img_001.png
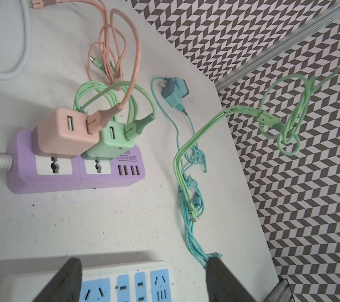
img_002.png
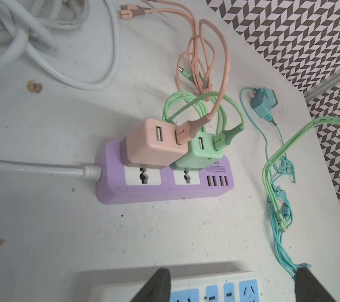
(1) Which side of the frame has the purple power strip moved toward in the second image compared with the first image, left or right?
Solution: right
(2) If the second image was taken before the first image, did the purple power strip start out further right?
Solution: yes
